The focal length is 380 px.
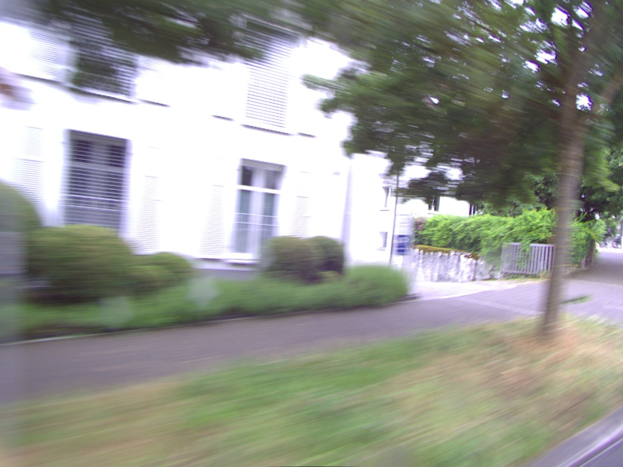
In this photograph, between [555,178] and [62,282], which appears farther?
[62,282]

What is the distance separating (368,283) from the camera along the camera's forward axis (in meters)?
7.45

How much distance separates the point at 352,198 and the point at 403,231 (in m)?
1.87

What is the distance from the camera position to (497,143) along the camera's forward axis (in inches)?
225

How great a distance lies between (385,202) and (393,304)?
15860mm

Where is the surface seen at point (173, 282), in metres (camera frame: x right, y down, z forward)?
(-2.23, 0.77, 6.22)

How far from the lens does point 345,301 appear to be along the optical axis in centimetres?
692

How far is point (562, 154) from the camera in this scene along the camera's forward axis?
4.50 metres

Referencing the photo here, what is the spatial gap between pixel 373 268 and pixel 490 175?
2.78 metres

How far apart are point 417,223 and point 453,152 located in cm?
1387

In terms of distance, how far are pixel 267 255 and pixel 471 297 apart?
4.53m

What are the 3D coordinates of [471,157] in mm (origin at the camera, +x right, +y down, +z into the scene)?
(2804, -1286, 6702)

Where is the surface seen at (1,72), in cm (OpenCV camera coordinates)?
(-121, -60, 151)

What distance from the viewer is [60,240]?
5176mm

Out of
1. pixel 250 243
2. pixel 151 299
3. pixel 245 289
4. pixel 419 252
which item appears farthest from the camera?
pixel 419 252

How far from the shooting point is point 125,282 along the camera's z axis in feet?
18.3

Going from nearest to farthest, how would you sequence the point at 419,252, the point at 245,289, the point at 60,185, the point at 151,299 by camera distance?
the point at 151,299, the point at 245,289, the point at 60,185, the point at 419,252

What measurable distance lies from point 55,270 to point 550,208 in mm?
6223

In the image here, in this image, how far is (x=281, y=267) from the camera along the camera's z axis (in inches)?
281

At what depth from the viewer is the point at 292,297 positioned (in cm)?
637

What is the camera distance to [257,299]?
610 cm

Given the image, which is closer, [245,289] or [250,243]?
[245,289]

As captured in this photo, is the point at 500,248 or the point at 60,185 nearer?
the point at 60,185
